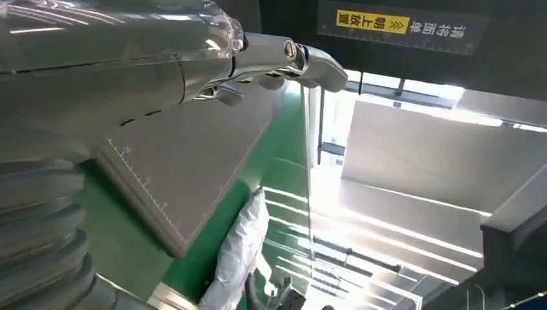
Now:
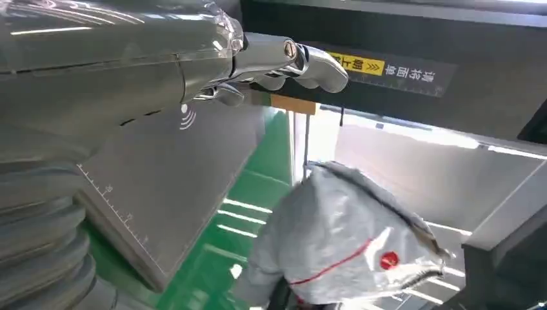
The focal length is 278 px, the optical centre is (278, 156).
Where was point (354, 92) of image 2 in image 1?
[375, 54]
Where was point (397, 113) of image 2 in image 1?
[421, 76]
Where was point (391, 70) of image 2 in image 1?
[417, 27]
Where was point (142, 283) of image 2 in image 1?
[163, 249]
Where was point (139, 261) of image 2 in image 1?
[159, 226]
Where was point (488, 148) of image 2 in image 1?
[513, 125]
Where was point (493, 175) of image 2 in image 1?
[517, 154]
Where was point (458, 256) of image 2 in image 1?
[477, 238]
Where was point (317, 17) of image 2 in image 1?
out of view
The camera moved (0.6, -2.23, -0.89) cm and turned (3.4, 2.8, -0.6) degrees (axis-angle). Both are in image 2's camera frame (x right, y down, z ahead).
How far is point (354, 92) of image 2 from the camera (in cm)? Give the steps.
Match in image 1: (375, 54)
Lens distortion: small
Without the rotation = (375, 54) rotated by (-3.4, -2.8, 0.6) degrees = (359, 75)
Shift in y = 75 − 92 = -17 px
Pixels from centre = 75 − 156 = -81 px
Depth = (focal length × move down − pixels from centre × move ahead) / shift = (278 × (-2.23) − (-81) × (-0.89)) / (-17) = (-619.94 − 72.09) / (-17) = -692.03 / (-17) = 40.7 cm
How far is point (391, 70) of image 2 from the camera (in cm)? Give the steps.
Match in image 1: (417, 27)
Lens distortion: small
Without the rotation = (417, 27) rotated by (-3.4, -2.8, 0.6) degrees = (398, 50)
Shift in y = 50 − 70 = -20 px
Pixels from centre = 50 − 156 = -106 px
Depth = (focal length × move down − pixels from centre × move ahead) / shift = (278 × (-2.23) − (-106) × (-0.89)) / (-20) = (-619.94 − 94.34) / (-20) = -714.28 / (-20) = 35.7 cm
